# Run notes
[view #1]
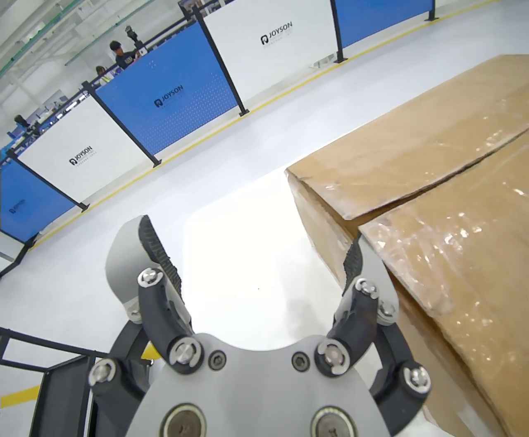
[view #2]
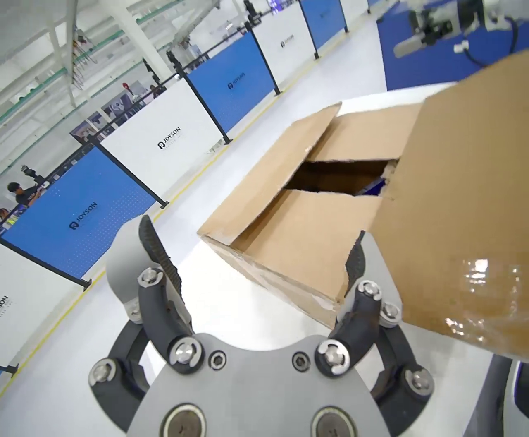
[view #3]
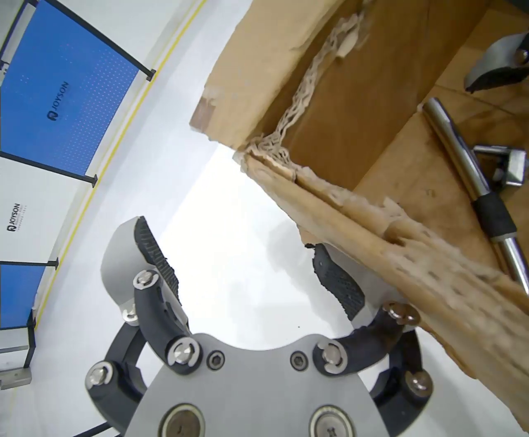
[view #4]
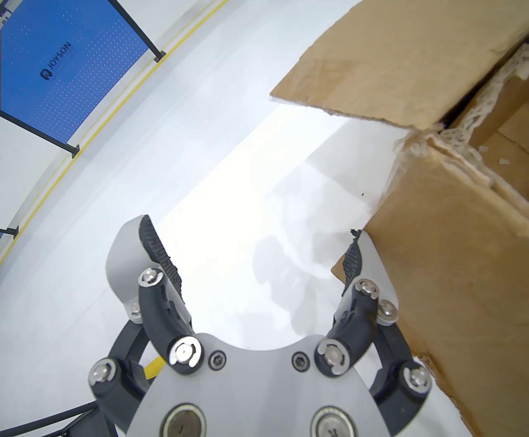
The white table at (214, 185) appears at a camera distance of 30 centimeters.
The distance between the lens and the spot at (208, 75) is 156 centimeters.
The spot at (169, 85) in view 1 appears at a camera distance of 224 centimeters.
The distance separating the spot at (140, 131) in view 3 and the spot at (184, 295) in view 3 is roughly 220 centimeters.
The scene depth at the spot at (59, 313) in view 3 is 230 centimeters.
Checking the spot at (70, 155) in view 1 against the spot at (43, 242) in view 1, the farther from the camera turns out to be the spot at (43, 242) in view 1.
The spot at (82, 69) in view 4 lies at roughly 171 centimeters from the camera.
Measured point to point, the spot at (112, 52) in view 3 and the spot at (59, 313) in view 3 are 303 centimeters apart.
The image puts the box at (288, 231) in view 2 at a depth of 23 centimeters.
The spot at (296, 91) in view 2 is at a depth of 319 centimeters.
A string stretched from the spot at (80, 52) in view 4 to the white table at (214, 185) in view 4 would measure 253 centimeters.
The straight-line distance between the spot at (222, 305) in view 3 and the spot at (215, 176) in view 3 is 20 centimeters.
